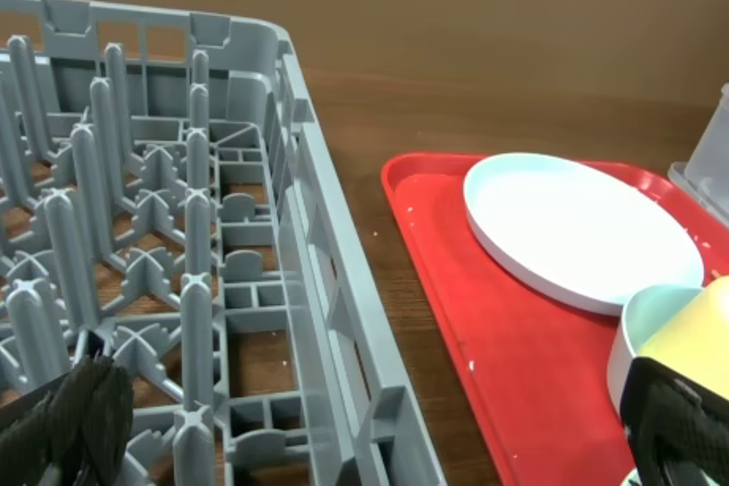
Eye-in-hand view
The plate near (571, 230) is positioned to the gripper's right.
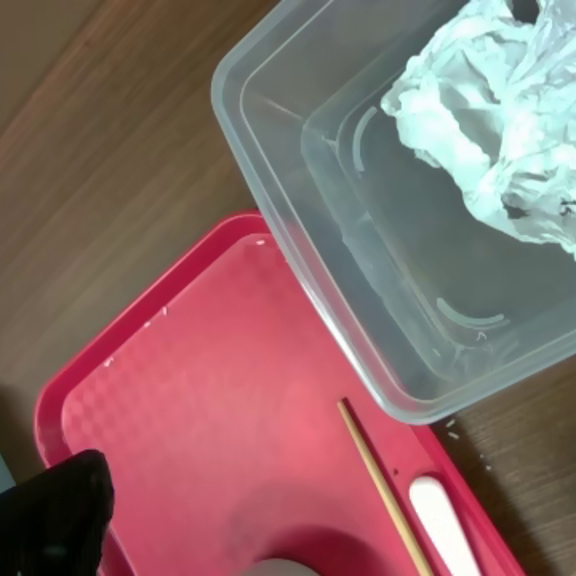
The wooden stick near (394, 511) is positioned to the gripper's right.
